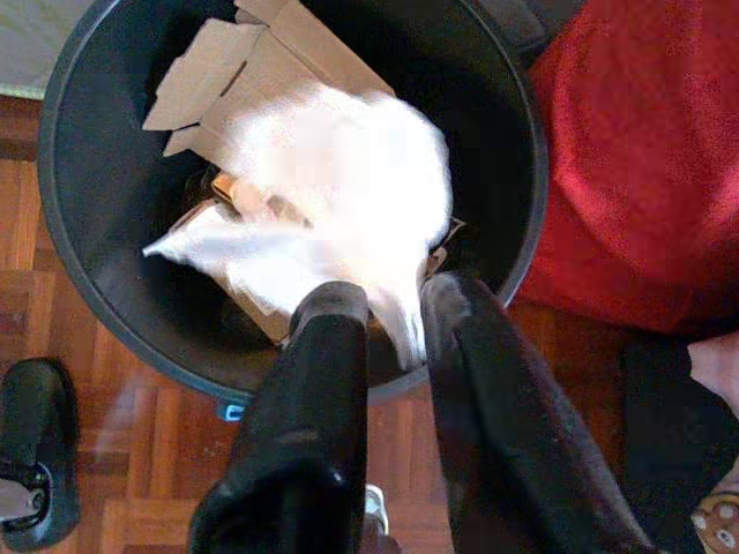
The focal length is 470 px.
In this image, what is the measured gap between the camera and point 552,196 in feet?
1.02

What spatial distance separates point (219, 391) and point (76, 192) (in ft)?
0.47

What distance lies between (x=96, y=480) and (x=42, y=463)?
0.227 feet

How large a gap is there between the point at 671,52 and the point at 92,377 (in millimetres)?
619

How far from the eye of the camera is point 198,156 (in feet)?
1.36

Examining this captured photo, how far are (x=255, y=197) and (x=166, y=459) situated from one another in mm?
381

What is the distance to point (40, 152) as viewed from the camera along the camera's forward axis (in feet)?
0.82

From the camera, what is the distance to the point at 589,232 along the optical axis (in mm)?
319

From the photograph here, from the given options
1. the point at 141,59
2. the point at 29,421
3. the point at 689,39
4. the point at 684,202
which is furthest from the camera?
the point at 29,421

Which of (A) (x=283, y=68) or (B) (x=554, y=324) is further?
(B) (x=554, y=324)

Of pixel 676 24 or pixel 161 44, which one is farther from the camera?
pixel 161 44

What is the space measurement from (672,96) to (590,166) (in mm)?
62

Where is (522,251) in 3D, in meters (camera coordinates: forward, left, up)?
(0.284, -0.094, 0.012)

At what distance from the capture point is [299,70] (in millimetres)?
355

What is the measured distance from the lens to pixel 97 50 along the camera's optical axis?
268mm

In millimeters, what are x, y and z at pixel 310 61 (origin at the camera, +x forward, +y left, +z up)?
(351, 43, 158)

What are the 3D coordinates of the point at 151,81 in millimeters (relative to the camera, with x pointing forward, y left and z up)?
(330, 153, 135)

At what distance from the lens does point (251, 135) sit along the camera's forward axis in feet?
1.21

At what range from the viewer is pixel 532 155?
283 millimetres

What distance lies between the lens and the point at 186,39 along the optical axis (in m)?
0.33

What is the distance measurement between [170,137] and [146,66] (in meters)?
0.07

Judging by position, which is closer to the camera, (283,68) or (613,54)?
(613,54)

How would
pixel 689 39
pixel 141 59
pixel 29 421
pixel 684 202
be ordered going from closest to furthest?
pixel 689 39
pixel 684 202
pixel 141 59
pixel 29 421
